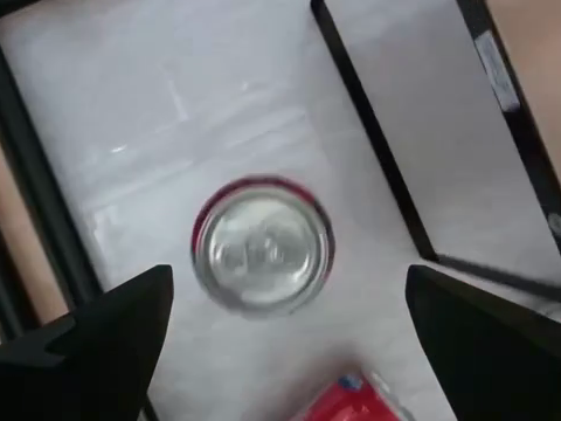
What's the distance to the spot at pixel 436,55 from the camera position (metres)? 0.283 m, roughly.
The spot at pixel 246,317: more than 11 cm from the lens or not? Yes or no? yes
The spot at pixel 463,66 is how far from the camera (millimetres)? Maybe 285 mm.
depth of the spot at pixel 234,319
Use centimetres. The depth is 27.6 cm.
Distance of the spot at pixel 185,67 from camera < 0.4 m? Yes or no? yes
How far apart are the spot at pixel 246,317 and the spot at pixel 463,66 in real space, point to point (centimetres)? roughly 24.2 cm
